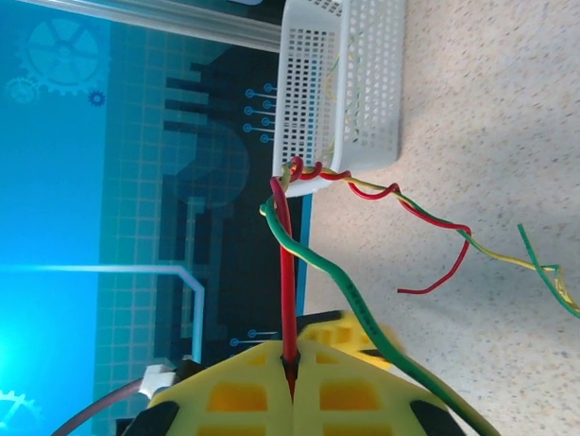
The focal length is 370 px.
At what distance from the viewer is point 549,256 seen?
0.919ft

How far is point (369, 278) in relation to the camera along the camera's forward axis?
0.523 meters

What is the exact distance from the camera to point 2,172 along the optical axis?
656mm

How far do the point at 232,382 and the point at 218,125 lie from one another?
74.9cm

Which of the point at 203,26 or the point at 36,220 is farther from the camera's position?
the point at 203,26

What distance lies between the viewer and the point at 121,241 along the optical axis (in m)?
0.723

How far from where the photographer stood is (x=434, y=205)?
1.335 ft

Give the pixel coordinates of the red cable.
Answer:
[286,276]

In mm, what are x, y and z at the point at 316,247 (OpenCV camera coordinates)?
(52, 57, 718)

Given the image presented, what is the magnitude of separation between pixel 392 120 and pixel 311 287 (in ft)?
1.256

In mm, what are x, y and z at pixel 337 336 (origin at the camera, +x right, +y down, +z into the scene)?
(27, 68, 212)

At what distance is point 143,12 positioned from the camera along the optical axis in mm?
697

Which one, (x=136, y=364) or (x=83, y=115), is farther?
(x=136, y=364)

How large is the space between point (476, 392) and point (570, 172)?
20.6 cm

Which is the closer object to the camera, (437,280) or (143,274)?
(437,280)

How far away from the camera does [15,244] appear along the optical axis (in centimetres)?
66.6

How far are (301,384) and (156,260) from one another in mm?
731

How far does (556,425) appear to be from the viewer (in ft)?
0.871
